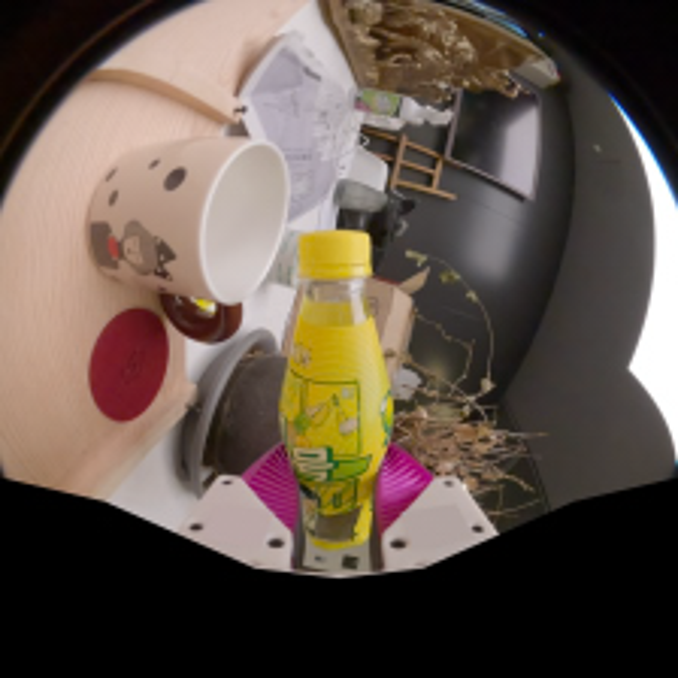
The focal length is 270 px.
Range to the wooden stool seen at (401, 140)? about 1709 millimeters
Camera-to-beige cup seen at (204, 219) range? about 78 millimeters
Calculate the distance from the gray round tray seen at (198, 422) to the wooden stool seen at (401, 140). about 2375 millimeters
